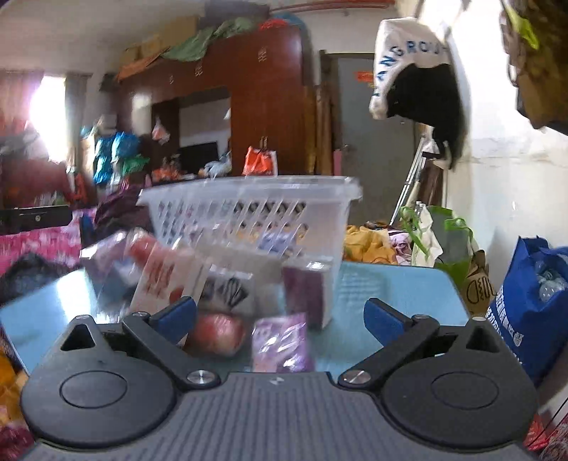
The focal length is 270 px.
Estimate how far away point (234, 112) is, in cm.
246.6
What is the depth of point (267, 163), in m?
2.45
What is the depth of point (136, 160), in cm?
281.2
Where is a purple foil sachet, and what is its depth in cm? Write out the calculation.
Position in the image: (280, 342)
Endpoints: (251, 349), (308, 341)
Apparent span = √((308 − 251)² + (349 − 341)²) = 58 px
Physical span ≈ 3.9 cm
Depth = focal length × physical span ÷ apparent span = 270 × 3.9 ÷ 58 = 18.2 cm
